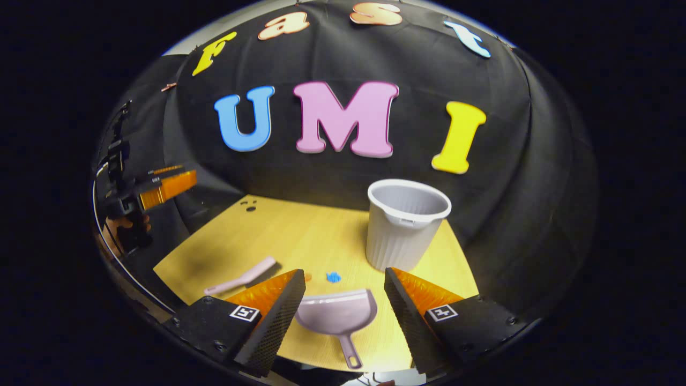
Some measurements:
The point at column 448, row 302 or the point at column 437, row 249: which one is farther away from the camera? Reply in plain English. The point at column 437, row 249 is the more distant one.
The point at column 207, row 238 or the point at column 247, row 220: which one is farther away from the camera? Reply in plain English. The point at column 247, row 220 is the more distant one.
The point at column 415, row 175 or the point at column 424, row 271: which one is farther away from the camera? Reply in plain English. The point at column 415, row 175 is the more distant one.
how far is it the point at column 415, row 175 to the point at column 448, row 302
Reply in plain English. ~54.3 cm
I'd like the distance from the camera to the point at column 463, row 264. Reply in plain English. It's 44.3 cm away.
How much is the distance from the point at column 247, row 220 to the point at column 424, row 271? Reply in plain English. I'd say 73.5 cm.
